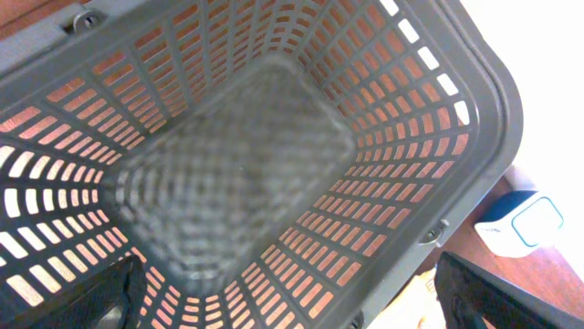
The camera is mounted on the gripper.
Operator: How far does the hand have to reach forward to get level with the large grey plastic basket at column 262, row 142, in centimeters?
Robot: approximately 36.3 centimeters
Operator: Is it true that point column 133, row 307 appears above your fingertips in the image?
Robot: no
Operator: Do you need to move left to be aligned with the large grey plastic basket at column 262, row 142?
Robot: yes
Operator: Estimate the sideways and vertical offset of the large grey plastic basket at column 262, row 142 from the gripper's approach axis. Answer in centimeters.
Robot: left by 4.9 centimeters; down by 10.0 centimeters
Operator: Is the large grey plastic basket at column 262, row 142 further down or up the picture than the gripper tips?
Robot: up
